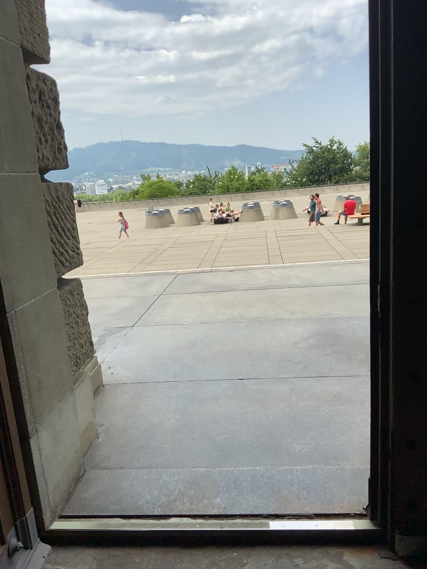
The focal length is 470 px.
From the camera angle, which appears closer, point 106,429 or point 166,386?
point 106,429

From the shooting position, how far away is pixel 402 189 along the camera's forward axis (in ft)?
4.82

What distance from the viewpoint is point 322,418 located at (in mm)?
2707

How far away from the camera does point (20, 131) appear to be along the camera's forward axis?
1890mm

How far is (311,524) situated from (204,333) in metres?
2.63

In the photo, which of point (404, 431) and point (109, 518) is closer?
point (404, 431)

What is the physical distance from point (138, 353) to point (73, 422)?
5.36ft

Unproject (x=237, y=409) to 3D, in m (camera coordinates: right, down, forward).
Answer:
(0.14, 0.77, 2.90)

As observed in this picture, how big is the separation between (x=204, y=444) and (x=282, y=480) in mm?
515

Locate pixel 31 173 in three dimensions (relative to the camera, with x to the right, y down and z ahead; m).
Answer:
(-0.77, -0.46, 1.98)

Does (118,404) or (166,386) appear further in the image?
(166,386)

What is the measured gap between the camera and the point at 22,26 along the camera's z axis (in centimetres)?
203

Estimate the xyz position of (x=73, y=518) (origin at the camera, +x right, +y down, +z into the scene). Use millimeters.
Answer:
(-601, 1002, 2020)

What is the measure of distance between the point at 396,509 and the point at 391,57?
1539 mm

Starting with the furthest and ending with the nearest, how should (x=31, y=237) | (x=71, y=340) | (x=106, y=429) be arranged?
(x=106, y=429) → (x=71, y=340) → (x=31, y=237)

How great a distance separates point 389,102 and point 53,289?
1566 mm

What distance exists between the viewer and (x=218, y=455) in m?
2.43

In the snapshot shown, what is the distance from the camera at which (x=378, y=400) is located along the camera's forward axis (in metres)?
1.69

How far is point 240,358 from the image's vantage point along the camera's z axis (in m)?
3.75

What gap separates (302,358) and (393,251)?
7.31 feet

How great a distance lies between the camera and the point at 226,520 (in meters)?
1.95

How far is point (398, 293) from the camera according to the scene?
154 centimetres

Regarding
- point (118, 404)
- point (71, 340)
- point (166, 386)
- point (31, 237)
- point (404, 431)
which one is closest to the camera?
point (404, 431)
